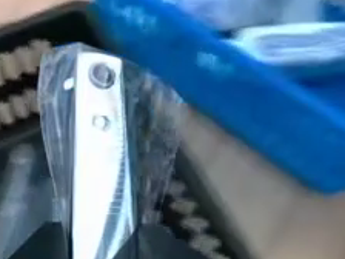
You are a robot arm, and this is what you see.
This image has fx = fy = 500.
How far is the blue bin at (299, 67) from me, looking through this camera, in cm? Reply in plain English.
Along the camera's viewing axis, the blue bin at (299, 67) is 22.8 centimetres out.
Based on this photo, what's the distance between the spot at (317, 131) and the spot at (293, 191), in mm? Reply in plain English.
The vector from the spot at (317, 131) to the spot at (293, 191) has a length of 45 millimetres.
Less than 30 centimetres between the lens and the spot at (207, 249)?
yes
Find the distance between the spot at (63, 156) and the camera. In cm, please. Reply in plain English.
Looking through the camera, the spot at (63, 156) is about 10.9 centimetres away.
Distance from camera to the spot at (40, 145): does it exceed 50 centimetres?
no
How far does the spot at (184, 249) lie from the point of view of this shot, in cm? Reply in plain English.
The depth of the spot at (184, 249) is 9.1 centimetres.
